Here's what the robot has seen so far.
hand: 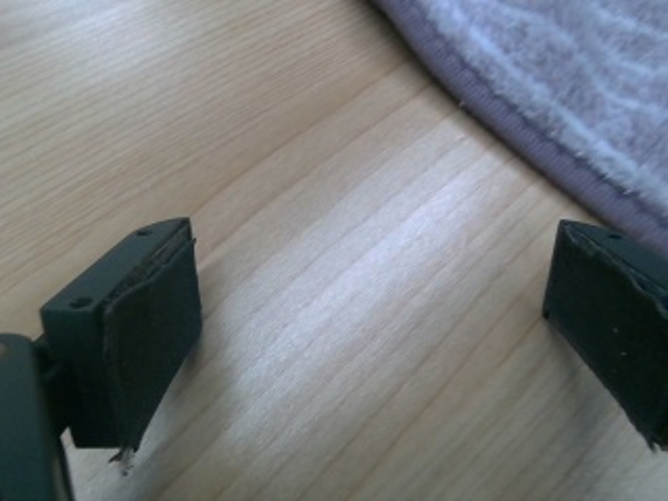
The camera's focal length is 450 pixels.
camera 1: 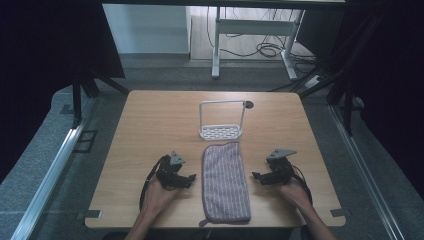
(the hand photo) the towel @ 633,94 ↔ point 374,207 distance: 89 millimeters
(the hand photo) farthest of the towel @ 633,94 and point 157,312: the towel @ 633,94
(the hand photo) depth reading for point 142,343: 74 millimeters
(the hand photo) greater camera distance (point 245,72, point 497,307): point 245,72
